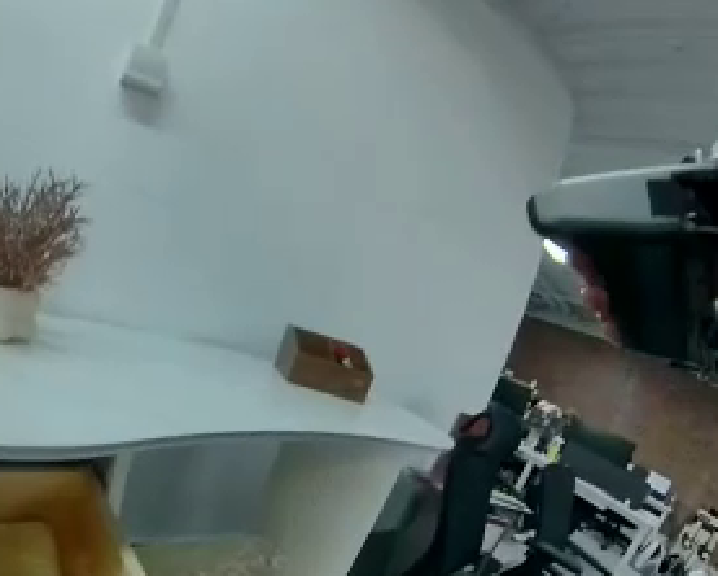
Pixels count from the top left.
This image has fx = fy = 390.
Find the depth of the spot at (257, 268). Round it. 105 centimetres
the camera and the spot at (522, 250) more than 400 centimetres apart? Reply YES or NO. NO
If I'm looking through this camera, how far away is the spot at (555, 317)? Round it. 570 centimetres
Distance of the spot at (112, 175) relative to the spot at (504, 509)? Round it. 182 centimetres
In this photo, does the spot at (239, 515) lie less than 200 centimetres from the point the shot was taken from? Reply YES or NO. YES
